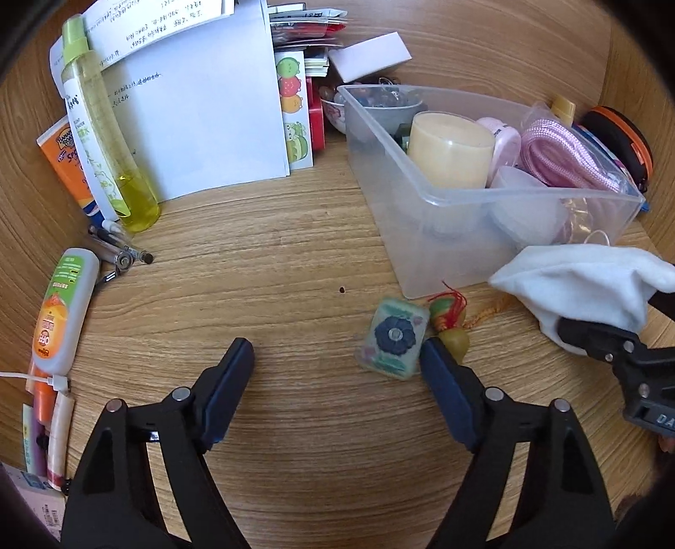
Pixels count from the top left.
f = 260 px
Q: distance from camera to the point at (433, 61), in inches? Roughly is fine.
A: 9 in
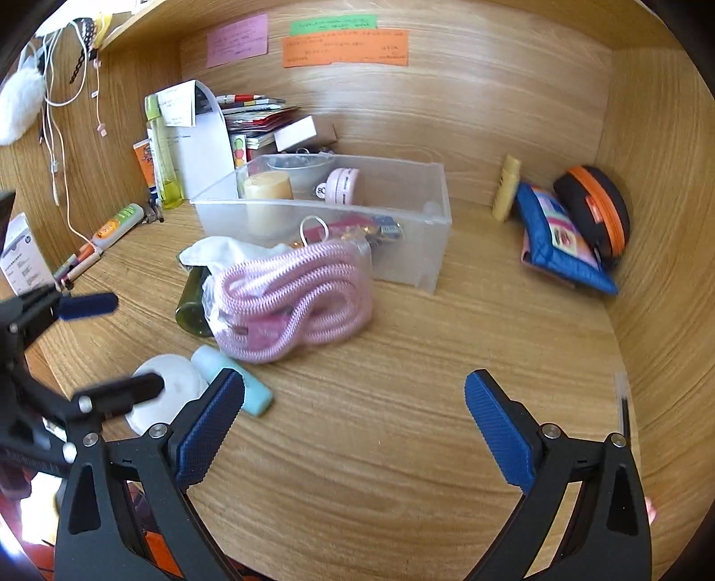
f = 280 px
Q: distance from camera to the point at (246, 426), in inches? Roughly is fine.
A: 6 in
